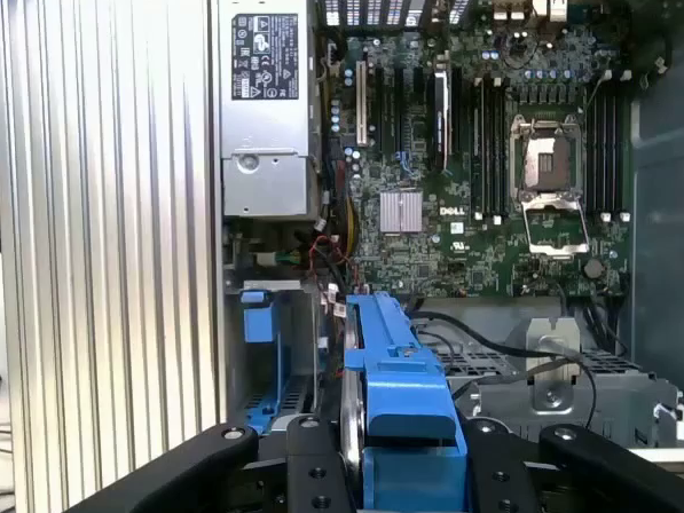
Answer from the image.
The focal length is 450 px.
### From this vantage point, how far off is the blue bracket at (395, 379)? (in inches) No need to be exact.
approx. 4 inches

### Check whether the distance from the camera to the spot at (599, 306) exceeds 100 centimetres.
nope

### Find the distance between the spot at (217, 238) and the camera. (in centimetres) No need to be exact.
approx. 34 centimetres

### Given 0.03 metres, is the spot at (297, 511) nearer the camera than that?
nope

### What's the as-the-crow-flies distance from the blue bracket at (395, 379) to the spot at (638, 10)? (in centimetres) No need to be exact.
approx. 50 centimetres

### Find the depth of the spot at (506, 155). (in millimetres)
approx. 476 millimetres

